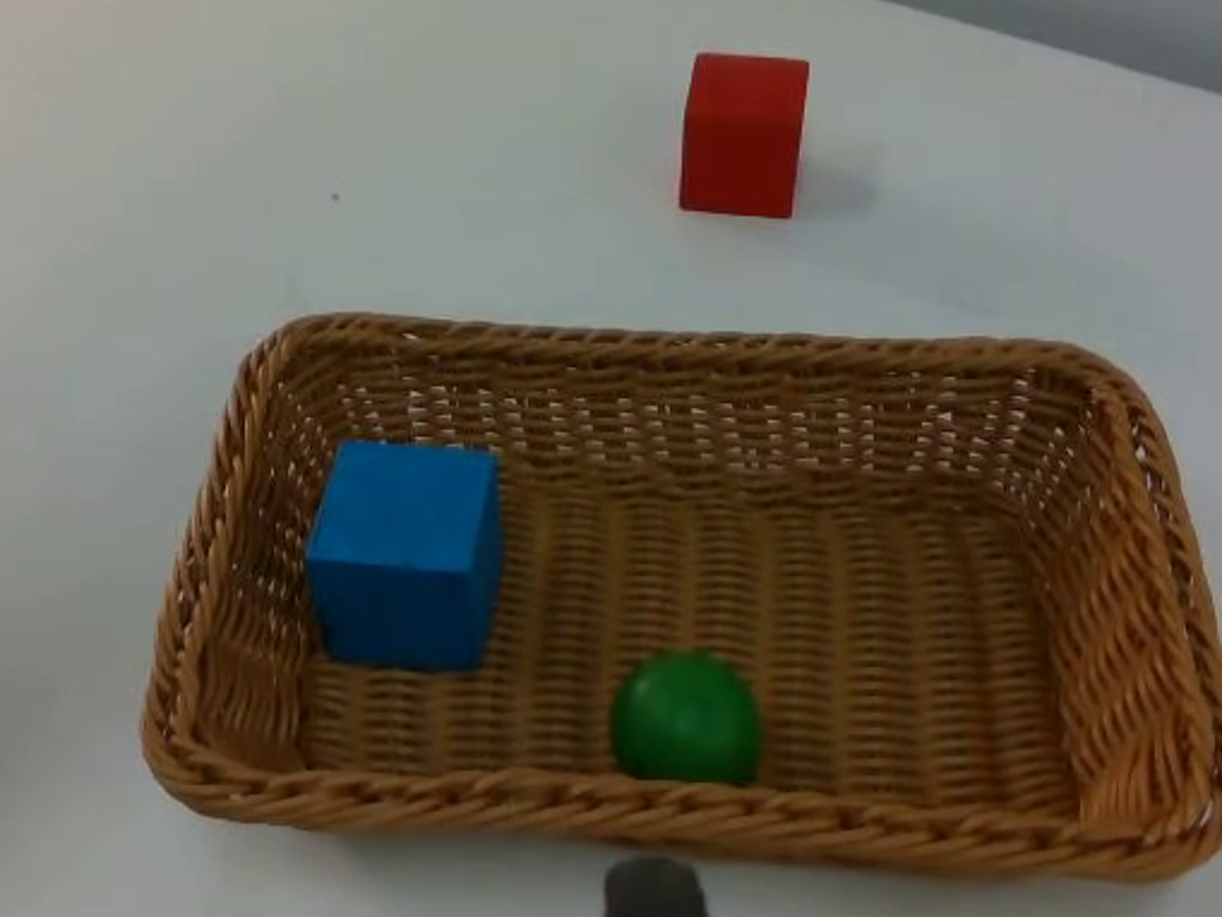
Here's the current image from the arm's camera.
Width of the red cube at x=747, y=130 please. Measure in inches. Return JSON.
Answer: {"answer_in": 1.9}
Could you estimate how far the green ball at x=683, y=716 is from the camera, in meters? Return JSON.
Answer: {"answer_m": 0.407}
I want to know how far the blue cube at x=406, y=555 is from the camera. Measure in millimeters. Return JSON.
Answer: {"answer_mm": 427}
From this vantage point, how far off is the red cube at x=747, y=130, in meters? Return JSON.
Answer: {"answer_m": 0.612}
